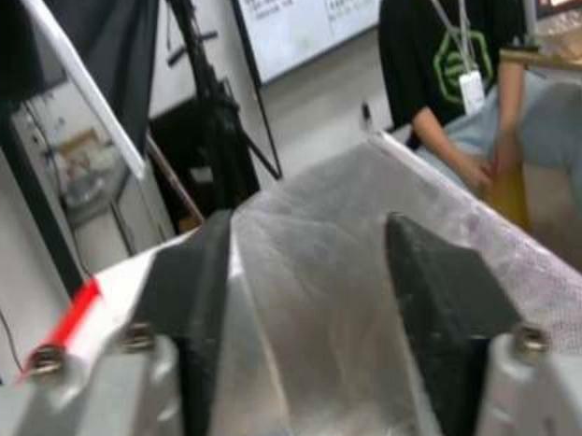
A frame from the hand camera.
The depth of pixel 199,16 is 93.5 in.
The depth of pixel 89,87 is 40.0 in.
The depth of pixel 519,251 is 7.8 in.
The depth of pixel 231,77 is 96.7 in.
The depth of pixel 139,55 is 44.1 in.
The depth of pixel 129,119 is 43.4 in.
